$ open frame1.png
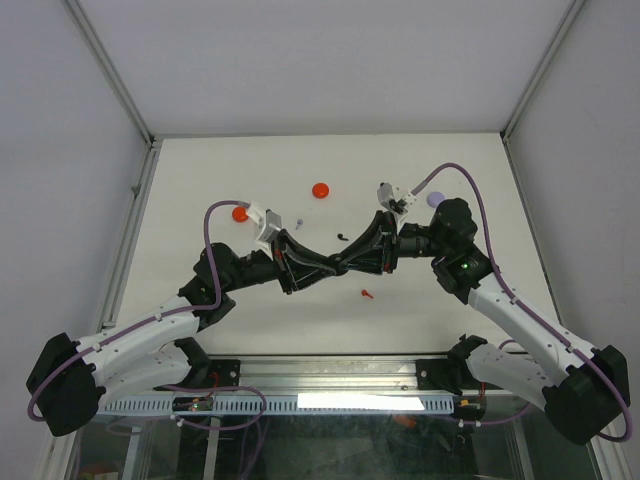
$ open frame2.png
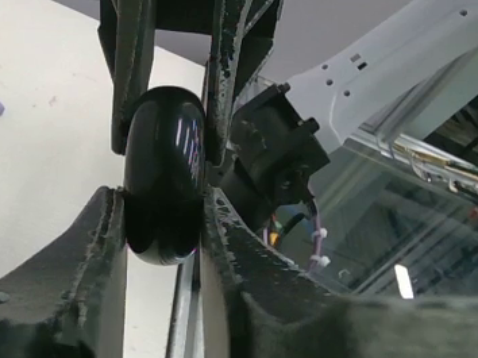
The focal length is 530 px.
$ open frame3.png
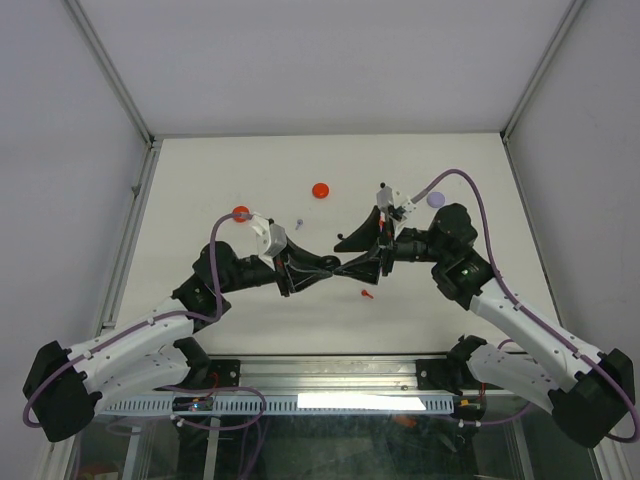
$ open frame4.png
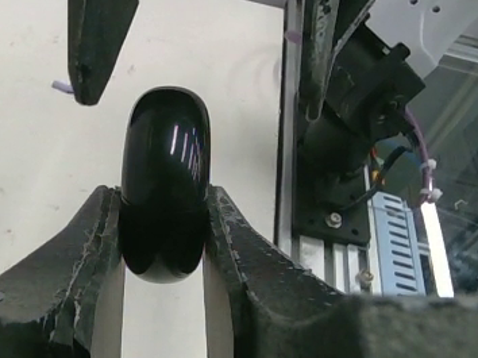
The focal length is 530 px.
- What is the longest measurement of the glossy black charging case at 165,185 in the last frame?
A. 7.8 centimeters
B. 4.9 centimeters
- B.
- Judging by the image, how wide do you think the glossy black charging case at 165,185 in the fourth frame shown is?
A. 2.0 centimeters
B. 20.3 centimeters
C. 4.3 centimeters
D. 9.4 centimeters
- A.
